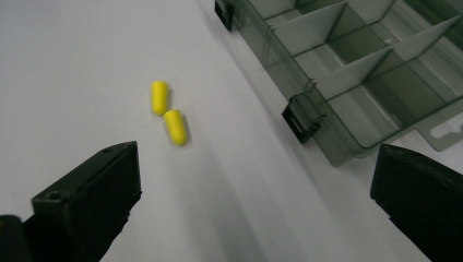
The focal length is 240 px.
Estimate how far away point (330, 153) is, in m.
0.16
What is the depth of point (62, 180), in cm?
6.3
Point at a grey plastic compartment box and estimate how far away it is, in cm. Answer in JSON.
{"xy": [337, 84], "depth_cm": 16.5}
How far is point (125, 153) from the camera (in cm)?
8.0
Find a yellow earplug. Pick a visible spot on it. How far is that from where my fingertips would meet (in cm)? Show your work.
Where the fingertips would meet: at (249, 149), depth ≈ 11.2 cm
Yellow earplug: at (173, 116), depth ≈ 16.5 cm
Forward = object depth − fingertip depth = 16.5 − 11.2 = 5.3 cm
Right of the fingertips ≈ -4.9 cm
Down from the fingertips ≈ -1.9 cm
Total distance = √(forward² + right² + down²) = √(5.3² + (-4.9)² + (-1.9)²) = 7.5 cm
